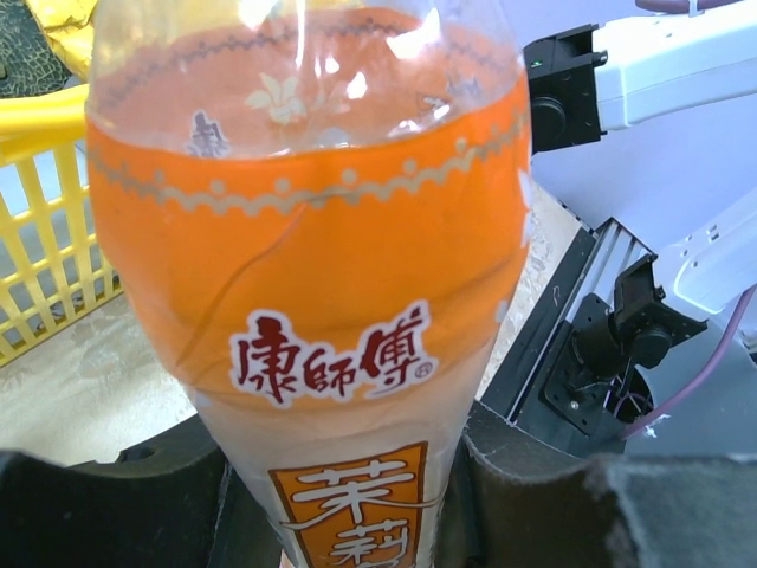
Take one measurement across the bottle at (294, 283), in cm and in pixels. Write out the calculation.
True size ≈ 5.0 cm
Opposite edges: (123, 283), (516, 283)
Size in pixels = 516 - 123 = 393 px
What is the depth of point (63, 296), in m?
0.301
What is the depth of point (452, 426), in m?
0.073
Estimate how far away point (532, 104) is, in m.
0.304
